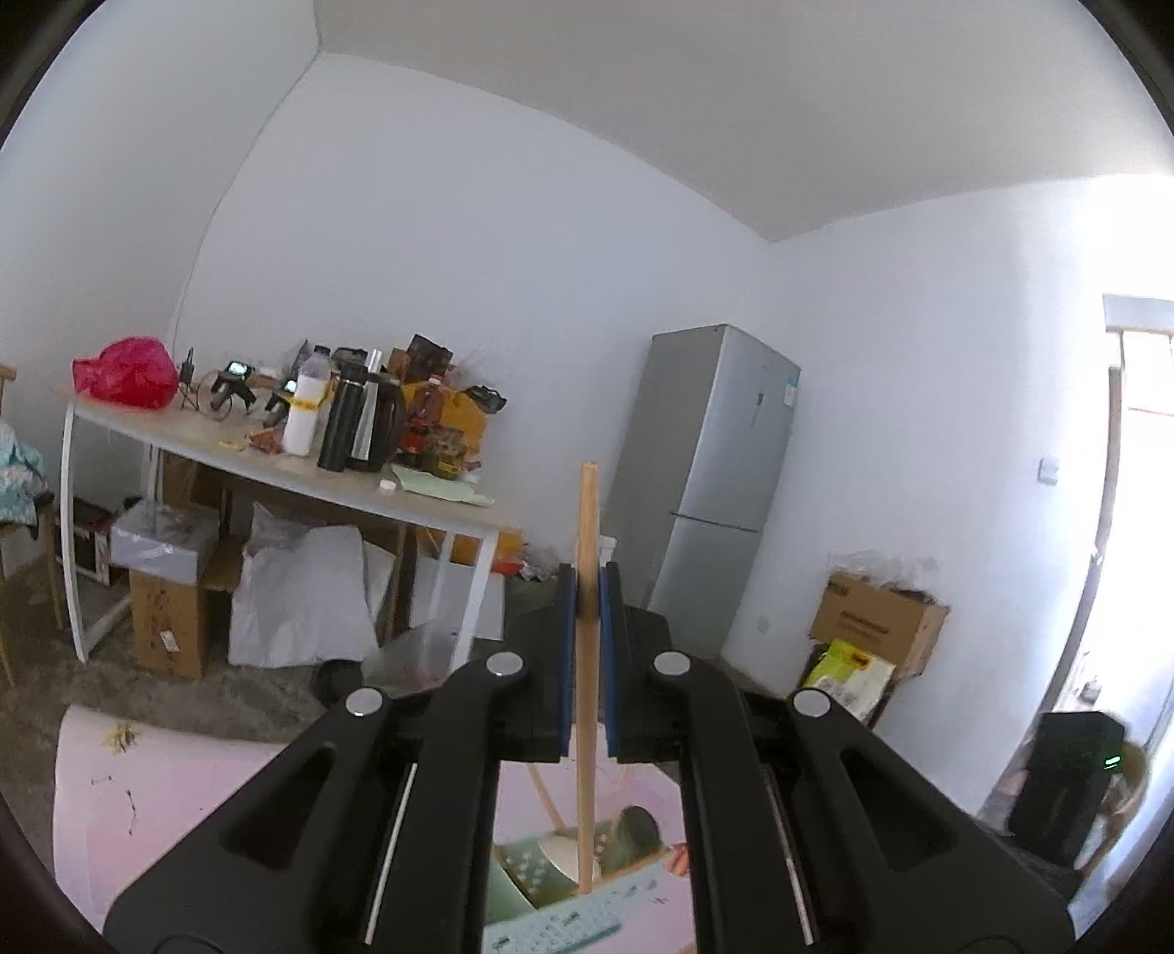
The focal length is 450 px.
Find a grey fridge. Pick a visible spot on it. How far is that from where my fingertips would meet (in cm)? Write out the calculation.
Where the fingertips would meet: at (588, 584), depth ≈ 13.1 cm
Grey fridge: at (716, 485), depth ≈ 198.6 cm
Ahead = object depth − fingertip depth = 198.6 − 13.1 = 185.5 cm
Right of the fingertips ≈ 57.4 cm
Down from the fingertips ≈ 4.8 cm
Total distance = √(ahead² + right² + down²) = √(185.5² + 57.4² + 4.8²) = 194.2 cm
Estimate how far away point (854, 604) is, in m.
1.413
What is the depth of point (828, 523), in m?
1.940
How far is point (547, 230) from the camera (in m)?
2.145
